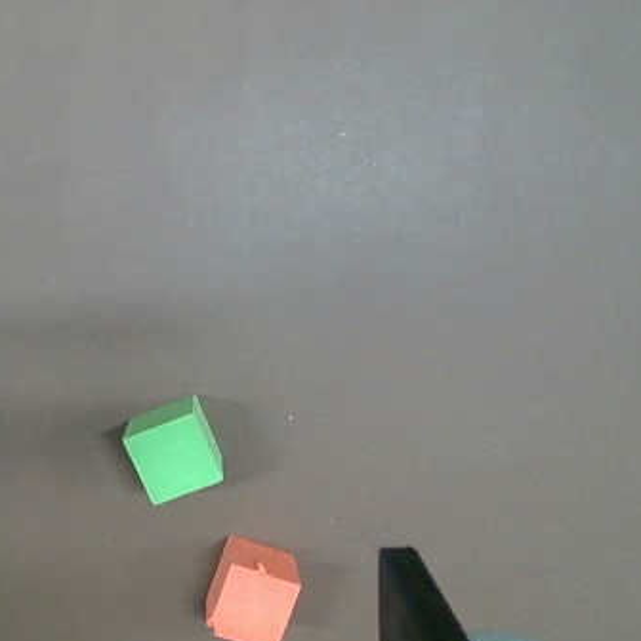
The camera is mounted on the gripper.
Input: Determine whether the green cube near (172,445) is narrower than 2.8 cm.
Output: no
